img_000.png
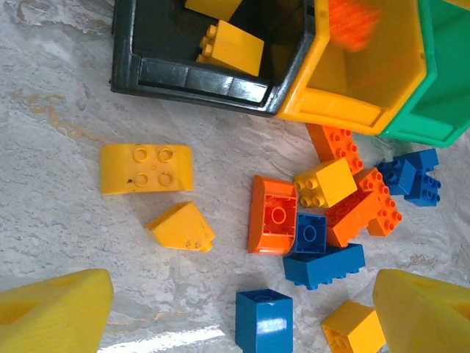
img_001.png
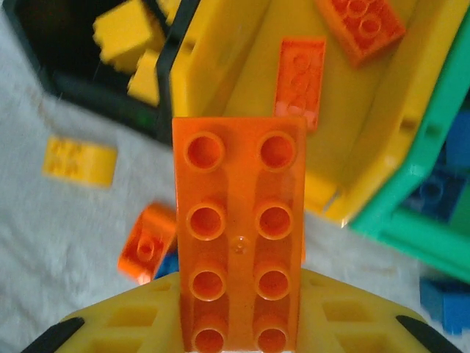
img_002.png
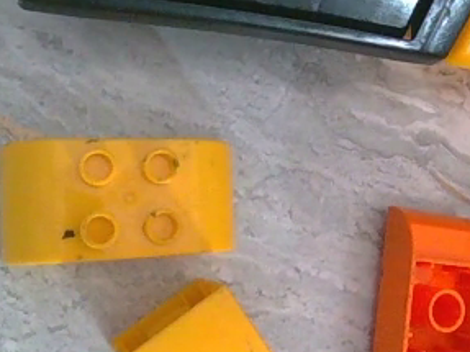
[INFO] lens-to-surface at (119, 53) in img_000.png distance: 16.1 centimeters
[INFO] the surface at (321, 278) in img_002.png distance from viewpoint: 20.7 centimeters
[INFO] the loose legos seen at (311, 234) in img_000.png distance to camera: 24.1 centimeters
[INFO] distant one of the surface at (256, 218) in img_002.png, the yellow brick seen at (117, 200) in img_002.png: the surface at (256, 218) in img_002.png
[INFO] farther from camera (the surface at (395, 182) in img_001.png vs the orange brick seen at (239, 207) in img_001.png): the surface at (395, 182) in img_001.png
